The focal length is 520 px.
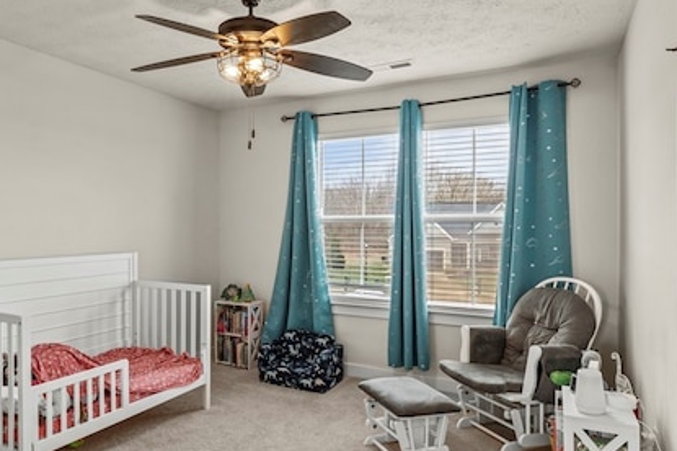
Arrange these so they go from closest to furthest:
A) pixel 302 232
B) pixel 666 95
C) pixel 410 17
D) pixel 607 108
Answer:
pixel 666 95, pixel 410 17, pixel 607 108, pixel 302 232

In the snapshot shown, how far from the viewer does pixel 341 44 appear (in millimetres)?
3219

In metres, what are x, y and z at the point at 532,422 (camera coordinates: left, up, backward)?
(-1.12, -1.15, -3.16)

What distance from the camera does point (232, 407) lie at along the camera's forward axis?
3.56 metres

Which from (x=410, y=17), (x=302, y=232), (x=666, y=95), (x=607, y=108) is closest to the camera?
(x=666, y=95)

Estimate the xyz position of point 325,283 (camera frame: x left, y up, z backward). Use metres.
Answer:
(0.12, -0.50, -4.44)

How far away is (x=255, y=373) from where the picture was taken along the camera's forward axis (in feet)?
14.4

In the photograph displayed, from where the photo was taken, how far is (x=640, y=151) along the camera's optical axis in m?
2.65

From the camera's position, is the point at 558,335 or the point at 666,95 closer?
the point at 666,95

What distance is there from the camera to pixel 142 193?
13.4 feet

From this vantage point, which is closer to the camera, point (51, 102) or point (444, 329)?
point (51, 102)

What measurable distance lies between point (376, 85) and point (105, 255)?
2479 millimetres

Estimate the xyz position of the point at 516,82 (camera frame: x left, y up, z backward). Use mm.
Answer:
(-1255, 1021, -3853)

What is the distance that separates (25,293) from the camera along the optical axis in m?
3.07

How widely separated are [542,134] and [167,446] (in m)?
3.14

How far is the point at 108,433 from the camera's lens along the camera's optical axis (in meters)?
3.00

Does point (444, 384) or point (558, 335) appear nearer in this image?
point (558, 335)

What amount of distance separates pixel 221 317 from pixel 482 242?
2.36m

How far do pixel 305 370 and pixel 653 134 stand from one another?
2772mm

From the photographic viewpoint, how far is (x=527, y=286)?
374cm

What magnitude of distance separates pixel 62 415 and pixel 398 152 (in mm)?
2915

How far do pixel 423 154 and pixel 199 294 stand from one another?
6.82 feet

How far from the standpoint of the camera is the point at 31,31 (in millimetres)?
2862
